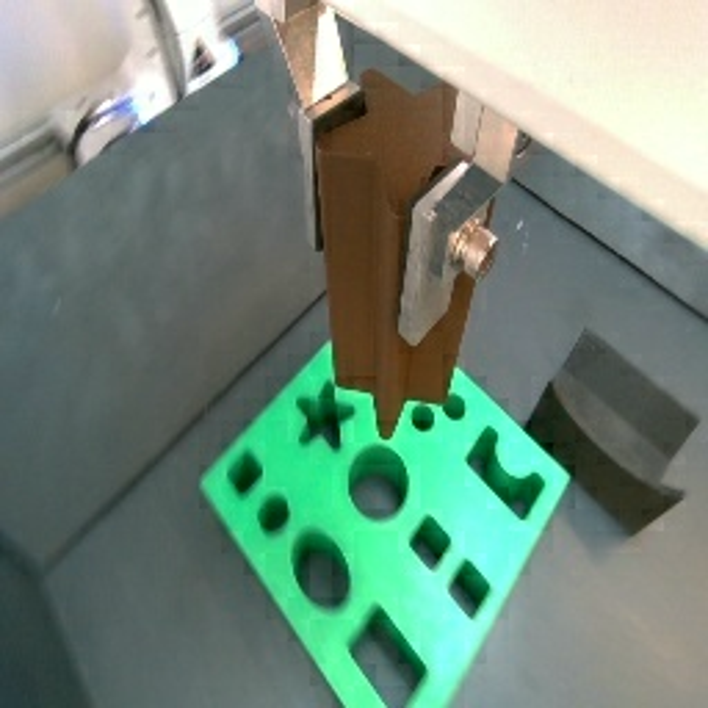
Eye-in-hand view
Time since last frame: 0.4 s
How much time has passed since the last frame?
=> 0.4 s
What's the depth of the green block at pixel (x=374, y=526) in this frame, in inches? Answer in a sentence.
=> The distance from the camera to the green block at pixel (x=374, y=526) is 14.0 in.
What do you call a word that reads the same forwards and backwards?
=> It is called a palindrome.
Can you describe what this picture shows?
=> A gripper holds a brown star-shaped block above a green board with variously shaped holes, with a dark block with a curved cutout lying beside it on a grey surface.
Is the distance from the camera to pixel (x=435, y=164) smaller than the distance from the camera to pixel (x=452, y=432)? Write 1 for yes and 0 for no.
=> 1
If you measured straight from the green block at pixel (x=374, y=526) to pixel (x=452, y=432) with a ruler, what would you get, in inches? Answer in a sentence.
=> distance from the green block at pixel (x=374, y=526) to pixel (x=452, y=432) is roughly 3.8 in
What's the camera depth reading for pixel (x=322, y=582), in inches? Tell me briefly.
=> The scene depth at pixel (x=322, y=582) is 14.8 in.
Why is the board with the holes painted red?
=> It isn't red; it's green.
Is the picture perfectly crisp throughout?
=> No, it's somewhat soft and blurry.
